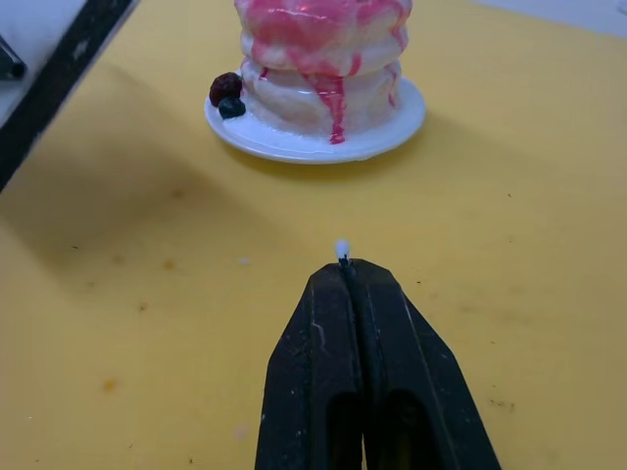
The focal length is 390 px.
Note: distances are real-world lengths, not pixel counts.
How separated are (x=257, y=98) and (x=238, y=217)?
0.07 meters

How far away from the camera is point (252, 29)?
0.18 meters

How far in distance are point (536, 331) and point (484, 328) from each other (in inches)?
0.71

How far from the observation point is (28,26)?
0.11m

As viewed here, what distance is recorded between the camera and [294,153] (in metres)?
0.18

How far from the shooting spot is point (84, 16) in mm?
110

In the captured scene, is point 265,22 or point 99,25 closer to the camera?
point 99,25

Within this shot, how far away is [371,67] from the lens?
0.17 meters

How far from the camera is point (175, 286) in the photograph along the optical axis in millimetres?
149

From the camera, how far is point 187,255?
0.525 feet

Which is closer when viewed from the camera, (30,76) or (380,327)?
(380,327)

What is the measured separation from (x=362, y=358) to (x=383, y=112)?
0.514ft

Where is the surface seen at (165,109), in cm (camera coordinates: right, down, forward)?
(-9.1, -8.1, 23.9)

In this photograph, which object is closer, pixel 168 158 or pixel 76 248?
pixel 76 248

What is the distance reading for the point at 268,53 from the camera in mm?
174

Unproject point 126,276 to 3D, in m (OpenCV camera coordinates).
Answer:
(-0.073, 0.016, 0.153)

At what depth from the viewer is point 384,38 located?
0.549 ft

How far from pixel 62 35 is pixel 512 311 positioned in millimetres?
172

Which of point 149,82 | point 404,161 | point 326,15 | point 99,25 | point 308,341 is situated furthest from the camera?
point 149,82

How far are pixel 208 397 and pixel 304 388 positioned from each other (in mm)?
72

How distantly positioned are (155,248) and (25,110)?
67 mm

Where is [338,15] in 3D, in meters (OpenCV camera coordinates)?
(0.012, -0.093, 0.157)

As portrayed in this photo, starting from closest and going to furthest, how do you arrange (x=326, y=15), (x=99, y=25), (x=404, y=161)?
1. (x=99, y=25)
2. (x=326, y=15)
3. (x=404, y=161)
